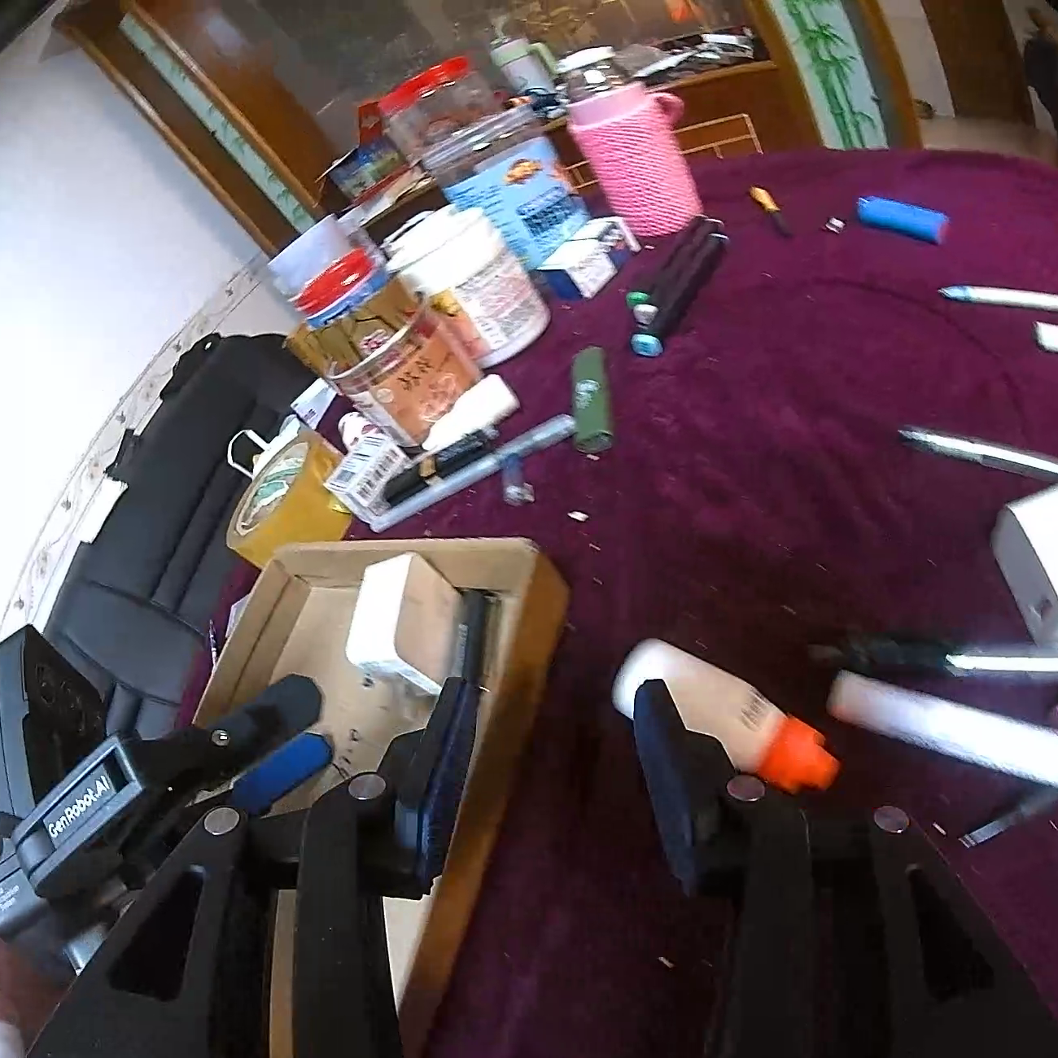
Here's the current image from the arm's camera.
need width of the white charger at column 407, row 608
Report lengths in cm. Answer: It's about 4.5 cm across.
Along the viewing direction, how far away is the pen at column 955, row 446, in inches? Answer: Approximately 6.0 in.
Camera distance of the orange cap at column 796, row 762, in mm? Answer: 123 mm or so.
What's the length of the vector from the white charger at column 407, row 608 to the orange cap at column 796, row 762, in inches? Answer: I'd say 5.9 in.
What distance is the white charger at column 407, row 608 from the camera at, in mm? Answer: It's 192 mm away.
